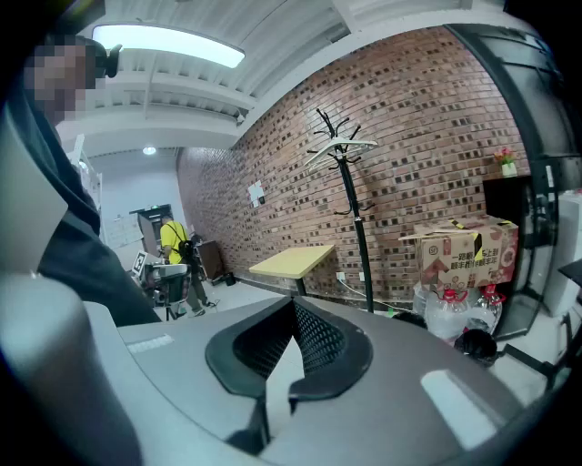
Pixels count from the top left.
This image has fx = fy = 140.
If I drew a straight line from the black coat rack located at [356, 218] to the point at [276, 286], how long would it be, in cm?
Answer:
Somewhere around 167.1 centimeters.
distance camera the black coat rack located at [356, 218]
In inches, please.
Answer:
The depth is 33.4 inches.
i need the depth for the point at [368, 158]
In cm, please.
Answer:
It's about 93.1 centimeters away.
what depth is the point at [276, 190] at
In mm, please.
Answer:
Roughly 1595 millimeters.
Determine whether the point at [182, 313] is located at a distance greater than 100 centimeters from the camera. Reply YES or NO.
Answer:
YES
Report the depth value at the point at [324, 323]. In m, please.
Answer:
I'd estimate 0.076 meters.
